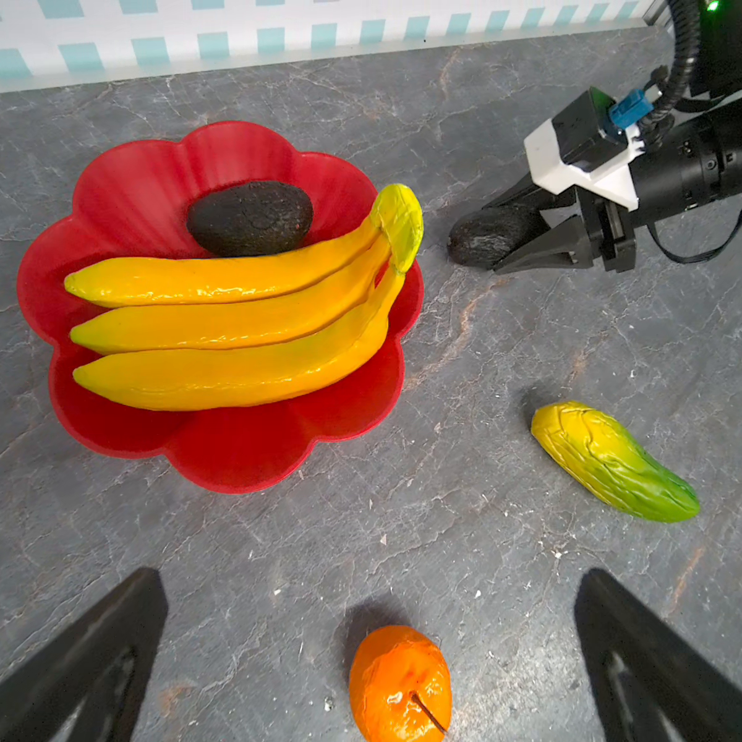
1. State whether the small orange located at (x=400, y=678) appears to the right or left of the fingertips in the image. Format: JSON
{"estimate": "right"}
2. The small orange located at (x=400, y=678) is the target. Which way does the red petalled fruit bowl located at (x=235, y=449) have to move in the image to reach it, right or left? Format: JSON
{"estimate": "right"}
3. For a robot that picked up the small orange located at (x=400, y=678), which way would it carry it to reach the yellow-green fruit located at (x=590, y=444), left or right in the frame? Format: JSON
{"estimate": "right"}
4. To drag the red petalled fruit bowl located at (x=235, y=449) across to the small orange located at (x=400, y=678), does it go up or down in the image? Format: JSON
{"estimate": "down"}
5. Does a forward translation of 9 cm carry the gripper's fingertips past the point level with the red petalled fruit bowl located at (x=235, y=449)? Format: JSON
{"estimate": false}
6. Should the yellow-green fruit located at (x=590, y=444) go down or up in the frame in order to reach the small orange located at (x=400, y=678)? Format: JSON
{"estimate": "down"}
